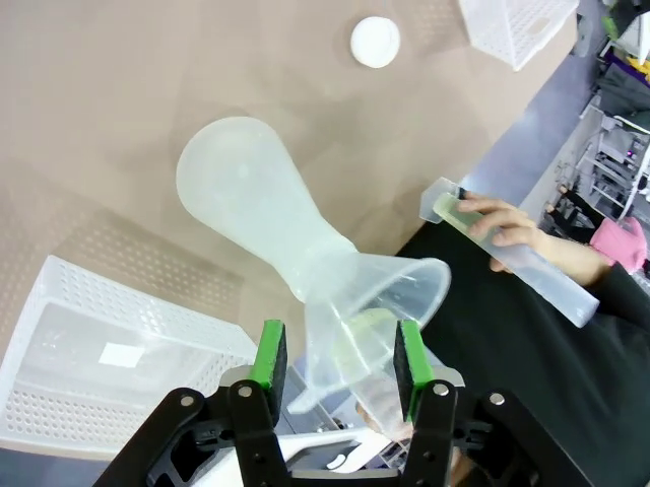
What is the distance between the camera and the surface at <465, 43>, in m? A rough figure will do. About 0.40 m.
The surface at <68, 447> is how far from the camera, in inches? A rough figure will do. The surface at <68, 447> sits about 12 in away.
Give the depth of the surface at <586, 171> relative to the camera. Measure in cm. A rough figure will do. It's roughly 473 cm from the lens.
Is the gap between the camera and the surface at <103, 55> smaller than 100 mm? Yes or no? no
